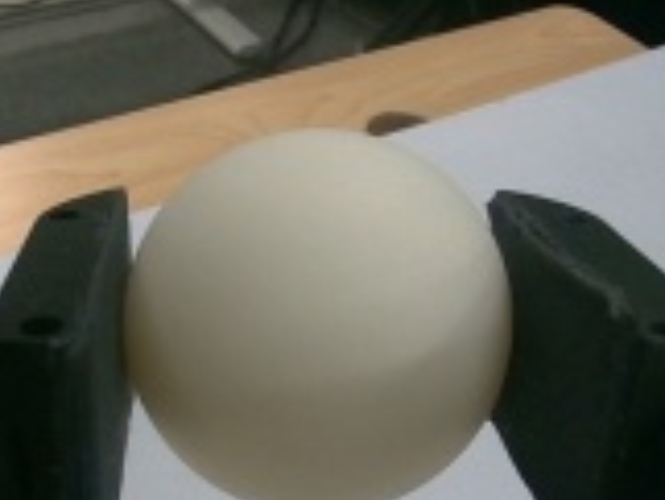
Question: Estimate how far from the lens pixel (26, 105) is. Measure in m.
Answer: 1.68m

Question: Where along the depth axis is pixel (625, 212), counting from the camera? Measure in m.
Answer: 0.50m

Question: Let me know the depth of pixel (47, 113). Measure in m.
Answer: 1.67m

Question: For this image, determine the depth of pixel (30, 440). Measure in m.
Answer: 0.08m

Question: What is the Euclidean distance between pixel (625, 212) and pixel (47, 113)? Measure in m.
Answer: 1.38m

